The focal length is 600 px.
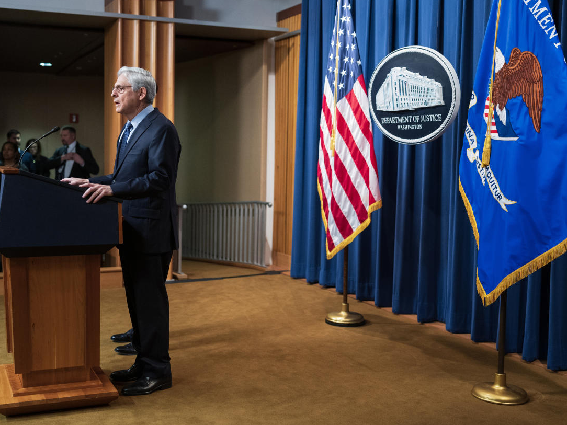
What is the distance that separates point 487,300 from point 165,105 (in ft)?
12.9

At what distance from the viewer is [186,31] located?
20.7 feet

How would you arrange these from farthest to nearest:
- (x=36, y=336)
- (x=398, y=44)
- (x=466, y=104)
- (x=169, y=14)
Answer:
(x=169, y=14) → (x=398, y=44) → (x=466, y=104) → (x=36, y=336)

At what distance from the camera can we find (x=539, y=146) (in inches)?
110

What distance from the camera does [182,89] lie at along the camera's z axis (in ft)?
27.8

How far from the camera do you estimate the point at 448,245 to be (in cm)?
431

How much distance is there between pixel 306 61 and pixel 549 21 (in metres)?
3.64

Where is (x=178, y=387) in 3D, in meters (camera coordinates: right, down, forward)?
(-0.54, 0.90, 3.04)

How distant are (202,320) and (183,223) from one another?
3681 millimetres

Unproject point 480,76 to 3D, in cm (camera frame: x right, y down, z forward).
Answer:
(101, -70, 307)

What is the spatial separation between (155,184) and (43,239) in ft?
1.79

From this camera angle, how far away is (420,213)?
15.2ft

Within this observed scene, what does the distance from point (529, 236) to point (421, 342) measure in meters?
1.39

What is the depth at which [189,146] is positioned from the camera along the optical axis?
829cm

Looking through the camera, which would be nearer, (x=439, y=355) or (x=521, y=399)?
(x=521, y=399)

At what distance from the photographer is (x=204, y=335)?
410cm

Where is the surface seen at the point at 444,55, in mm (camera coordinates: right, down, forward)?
(1195, -1166, 4451)

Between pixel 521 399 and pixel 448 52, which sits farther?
pixel 448 52

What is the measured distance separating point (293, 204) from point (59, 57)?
4122mm

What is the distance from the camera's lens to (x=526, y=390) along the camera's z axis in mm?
3138

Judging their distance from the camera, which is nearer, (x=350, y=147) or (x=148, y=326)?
(x=148, y=326)

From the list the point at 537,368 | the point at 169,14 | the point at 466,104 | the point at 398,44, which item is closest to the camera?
the point at 537,368

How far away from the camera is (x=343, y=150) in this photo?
175 inches
